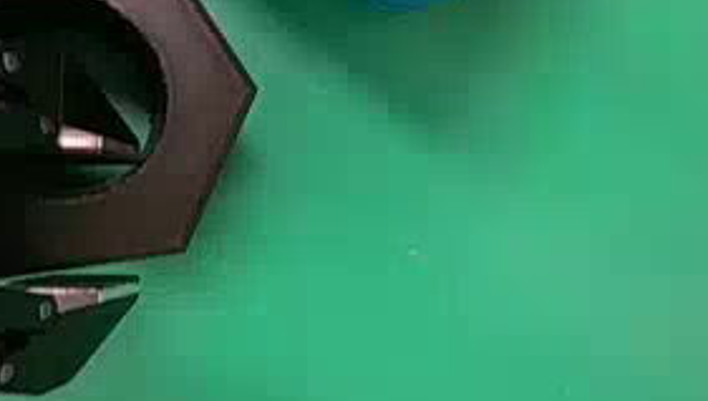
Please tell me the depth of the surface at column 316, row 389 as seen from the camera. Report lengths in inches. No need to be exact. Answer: 9 inches
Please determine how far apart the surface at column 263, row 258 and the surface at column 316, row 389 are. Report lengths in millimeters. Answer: 62 millimeters
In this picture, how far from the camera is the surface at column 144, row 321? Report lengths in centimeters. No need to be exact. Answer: 20 centimeters
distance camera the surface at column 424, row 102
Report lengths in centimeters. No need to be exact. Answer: 24 centimeters
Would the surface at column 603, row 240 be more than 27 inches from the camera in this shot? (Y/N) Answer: N
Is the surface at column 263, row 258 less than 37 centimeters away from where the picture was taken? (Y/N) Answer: Y
